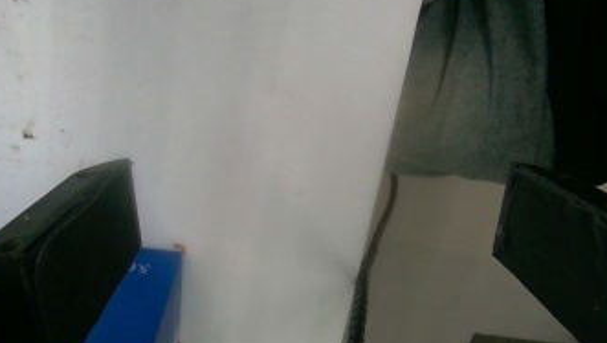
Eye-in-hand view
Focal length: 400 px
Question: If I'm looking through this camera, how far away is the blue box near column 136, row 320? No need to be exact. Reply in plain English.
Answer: 239 mm, roughly.

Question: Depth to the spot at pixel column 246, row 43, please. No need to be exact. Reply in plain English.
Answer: 263 mm.

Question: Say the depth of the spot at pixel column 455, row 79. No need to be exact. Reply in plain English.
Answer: Approximately 399 mm.

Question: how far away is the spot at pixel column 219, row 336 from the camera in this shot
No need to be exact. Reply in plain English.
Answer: Somewhere near 341 mm.

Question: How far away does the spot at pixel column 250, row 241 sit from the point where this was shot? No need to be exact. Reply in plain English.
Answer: About 313 mm.

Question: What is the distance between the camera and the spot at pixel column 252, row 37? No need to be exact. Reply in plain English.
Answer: The camera is 263 mm from the spot at pixel column 252, row 37.

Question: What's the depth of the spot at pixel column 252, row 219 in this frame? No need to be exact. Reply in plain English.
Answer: Close to 307 mm.

